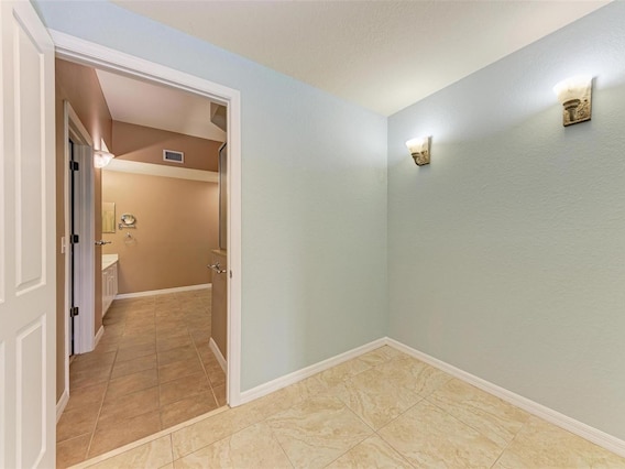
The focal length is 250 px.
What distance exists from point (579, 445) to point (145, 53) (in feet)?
11.5

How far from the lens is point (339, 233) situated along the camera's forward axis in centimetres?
242

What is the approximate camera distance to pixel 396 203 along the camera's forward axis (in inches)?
104

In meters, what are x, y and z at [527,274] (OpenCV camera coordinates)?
(1.54, 0.29, 1.68)

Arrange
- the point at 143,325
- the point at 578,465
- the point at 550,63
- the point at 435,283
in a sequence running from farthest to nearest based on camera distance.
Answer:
1. the point at 143,325
2. the point at 435,283
3. the point at 550,63
4. the point at 578,465

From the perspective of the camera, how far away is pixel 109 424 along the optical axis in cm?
174

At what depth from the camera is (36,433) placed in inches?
48.0

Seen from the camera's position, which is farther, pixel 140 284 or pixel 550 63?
pixel 140 284

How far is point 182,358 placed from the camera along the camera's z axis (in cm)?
261

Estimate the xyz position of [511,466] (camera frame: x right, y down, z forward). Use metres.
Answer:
(1.09, 1.26, 1.29)

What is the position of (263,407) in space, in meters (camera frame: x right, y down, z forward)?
(-0.34, 1.26, 1.84)

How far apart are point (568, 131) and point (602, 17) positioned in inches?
25.1

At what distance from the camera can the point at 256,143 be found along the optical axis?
1.94 metres

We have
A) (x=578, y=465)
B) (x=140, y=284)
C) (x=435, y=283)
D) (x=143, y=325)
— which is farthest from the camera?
(x=140, y=284)

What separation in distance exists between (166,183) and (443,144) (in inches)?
196

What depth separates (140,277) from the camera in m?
4.91

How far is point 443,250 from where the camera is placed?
2.20 meters

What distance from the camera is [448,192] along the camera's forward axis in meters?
2.16

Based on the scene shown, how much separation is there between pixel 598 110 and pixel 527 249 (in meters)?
0.91

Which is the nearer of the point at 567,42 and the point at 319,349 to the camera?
the point at 567,42

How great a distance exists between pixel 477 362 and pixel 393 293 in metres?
0.95

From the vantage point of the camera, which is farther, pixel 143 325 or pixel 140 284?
pixel 140 284

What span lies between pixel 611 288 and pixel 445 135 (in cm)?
157
